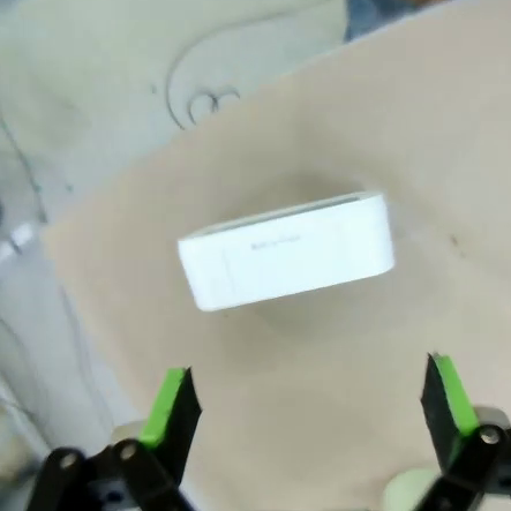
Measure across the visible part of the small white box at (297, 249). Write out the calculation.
True size ≈ 13.2 cm
Endpoints: (186, 274), (388, 229)
Size in pixels = √((388 - 186)² + (274 - 229)²) = 207 px
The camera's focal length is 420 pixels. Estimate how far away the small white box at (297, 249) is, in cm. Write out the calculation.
Distance from the camera = focal length · true size / size in pixels = 420 · 13.2 / 207 = 26.8 cm
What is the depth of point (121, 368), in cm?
35.7
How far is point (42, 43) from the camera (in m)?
1.266
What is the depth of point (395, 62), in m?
0.295
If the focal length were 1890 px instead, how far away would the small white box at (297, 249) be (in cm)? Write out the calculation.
Distance from the camera = focal length · true size / size in pixels = 1890 · 13.2 / 207 = 120.5 cm
